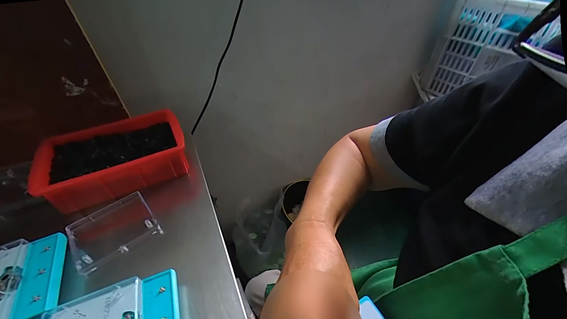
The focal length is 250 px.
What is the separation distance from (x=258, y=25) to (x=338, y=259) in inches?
12.80

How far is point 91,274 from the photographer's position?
304mm

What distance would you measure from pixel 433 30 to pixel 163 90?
3.362 ft

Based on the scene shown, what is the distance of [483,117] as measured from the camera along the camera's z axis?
0.636 feet

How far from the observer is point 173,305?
0.248m

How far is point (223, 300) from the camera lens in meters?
0.277

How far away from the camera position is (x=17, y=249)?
0.285m

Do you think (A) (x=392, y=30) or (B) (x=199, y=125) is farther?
(A) (x=392, y=30)

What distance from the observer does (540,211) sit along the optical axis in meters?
0.150

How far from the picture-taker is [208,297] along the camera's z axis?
0.281 meters

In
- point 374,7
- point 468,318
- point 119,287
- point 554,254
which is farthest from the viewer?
point 374,7

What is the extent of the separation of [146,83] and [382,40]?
76.7 cm

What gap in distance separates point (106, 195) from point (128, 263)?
120 mm

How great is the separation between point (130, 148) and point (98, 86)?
10.5cm

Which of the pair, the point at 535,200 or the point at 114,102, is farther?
the point at 114,102

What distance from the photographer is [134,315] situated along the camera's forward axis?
0.780ft

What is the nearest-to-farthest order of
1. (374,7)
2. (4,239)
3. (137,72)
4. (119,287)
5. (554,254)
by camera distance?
1. (554,254)
2. (119,287)
3. (4,239)
4. (137,72)
5. (374,7)

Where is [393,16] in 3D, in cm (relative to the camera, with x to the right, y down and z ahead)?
(35.4, -46.3, 79.6)

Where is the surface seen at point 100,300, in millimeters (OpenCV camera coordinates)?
(-182, 140, 244)

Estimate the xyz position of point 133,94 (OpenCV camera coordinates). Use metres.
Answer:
(-0.342, -0.148, 0.559)

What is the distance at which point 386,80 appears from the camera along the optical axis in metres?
1.064

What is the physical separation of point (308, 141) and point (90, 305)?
2.692ft

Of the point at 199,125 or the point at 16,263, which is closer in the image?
the point at 16,263
